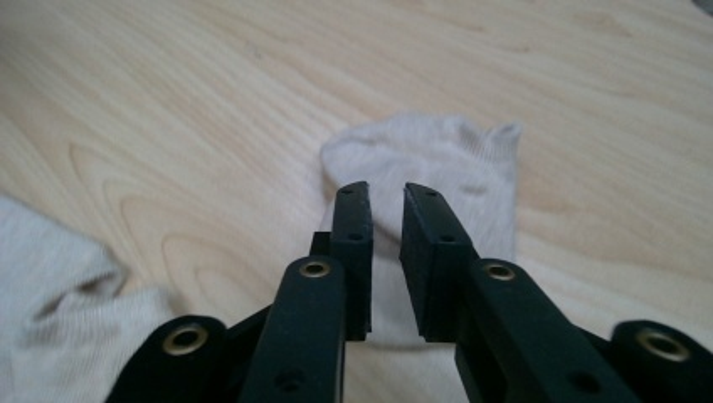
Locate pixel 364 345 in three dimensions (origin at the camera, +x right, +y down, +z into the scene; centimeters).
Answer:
(0.3, 5.1, 12.9)

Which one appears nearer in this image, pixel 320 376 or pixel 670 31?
pixel 320 376

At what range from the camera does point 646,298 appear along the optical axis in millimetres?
143

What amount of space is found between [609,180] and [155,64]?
24.9 centimetres

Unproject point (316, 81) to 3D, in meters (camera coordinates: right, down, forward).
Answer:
(-0.022, -0.067, 0.205)

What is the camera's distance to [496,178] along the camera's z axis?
0.142m

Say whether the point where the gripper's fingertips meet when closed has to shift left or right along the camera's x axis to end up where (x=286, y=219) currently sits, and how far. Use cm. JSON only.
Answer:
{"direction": "left", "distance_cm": 3.8}

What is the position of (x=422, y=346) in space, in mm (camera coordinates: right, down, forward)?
(24, 52, 130)

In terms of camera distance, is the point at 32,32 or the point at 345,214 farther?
the point at 32,32

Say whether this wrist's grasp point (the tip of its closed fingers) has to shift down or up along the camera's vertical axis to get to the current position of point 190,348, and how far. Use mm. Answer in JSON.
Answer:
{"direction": "down", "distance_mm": 17}

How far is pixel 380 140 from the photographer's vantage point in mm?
161

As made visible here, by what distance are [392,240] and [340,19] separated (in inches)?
6.64

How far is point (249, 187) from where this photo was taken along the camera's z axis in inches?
6.46

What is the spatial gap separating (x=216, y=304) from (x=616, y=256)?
0.534ft

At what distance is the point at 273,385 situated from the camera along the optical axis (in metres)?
0.047

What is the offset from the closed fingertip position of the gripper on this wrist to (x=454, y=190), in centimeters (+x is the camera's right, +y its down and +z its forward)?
(2.8, -1.0, 2.4)

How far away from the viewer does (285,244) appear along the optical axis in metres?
0.150

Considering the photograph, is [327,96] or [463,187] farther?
[327,96]

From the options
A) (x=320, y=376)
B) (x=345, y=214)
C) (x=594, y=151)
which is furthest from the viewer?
(x=594, y=151)

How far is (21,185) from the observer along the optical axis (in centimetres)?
16.1

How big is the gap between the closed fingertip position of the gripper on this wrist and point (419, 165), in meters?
0.042

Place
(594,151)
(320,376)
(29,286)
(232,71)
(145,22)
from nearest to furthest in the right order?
1. (320,376)
2. (29,286)
3. (594,151)
4. (232,71)
5. (145,22)

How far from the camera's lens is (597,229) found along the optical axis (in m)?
0.159

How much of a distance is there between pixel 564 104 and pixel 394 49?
10.3 cm

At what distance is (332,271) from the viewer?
0.224 feet

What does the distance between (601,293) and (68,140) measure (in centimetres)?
24.7

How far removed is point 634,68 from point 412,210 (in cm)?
22.6
